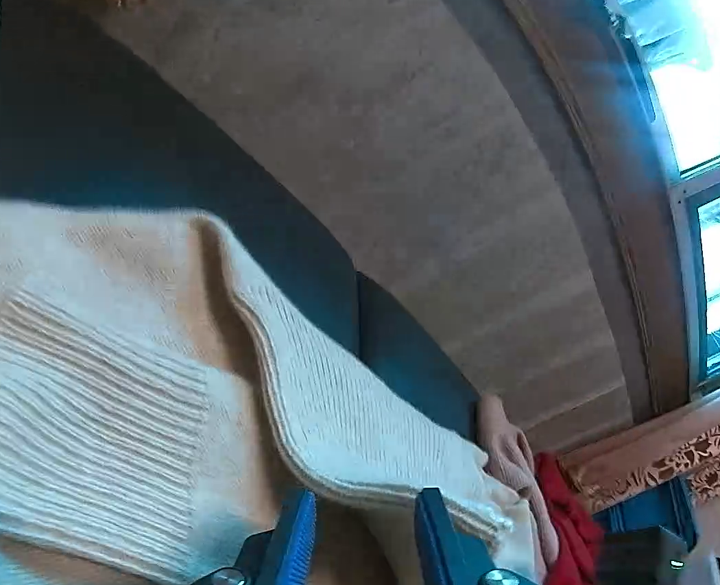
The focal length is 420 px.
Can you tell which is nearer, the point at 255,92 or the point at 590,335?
the point at 255,92

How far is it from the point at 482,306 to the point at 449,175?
9.94 inches

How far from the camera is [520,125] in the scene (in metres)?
0.515

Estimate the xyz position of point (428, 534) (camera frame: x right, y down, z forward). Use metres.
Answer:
(0.017, 0.058, 0.089)

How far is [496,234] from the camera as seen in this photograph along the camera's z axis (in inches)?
24.78

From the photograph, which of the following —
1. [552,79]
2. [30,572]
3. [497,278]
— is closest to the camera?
[30,572]

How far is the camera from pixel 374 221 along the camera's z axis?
2.005 feet

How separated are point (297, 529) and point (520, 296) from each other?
679 millimetres

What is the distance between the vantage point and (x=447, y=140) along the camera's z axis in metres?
0.535

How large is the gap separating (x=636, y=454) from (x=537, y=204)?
0.710 metres

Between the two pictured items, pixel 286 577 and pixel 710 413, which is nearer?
pixel 286 577

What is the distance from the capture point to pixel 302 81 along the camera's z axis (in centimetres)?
47.1

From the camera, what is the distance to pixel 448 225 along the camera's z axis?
61.8cm

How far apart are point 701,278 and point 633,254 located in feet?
0.802

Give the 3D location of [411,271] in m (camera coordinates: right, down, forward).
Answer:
(0.080, -0.033, 0.664)

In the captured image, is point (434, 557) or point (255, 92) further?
point (255, 92)

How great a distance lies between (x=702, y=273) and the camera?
0.691 meters

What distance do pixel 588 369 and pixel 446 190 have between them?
1.761 feet

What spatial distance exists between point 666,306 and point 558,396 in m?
0.324

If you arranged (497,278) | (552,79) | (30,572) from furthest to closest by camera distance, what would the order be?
(497,278), (552,79), (30,572)

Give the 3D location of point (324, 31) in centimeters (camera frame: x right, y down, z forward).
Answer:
(-4.1, -30.9, 42.5)

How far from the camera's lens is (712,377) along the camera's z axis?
850 mm

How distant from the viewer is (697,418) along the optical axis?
2.545 feet
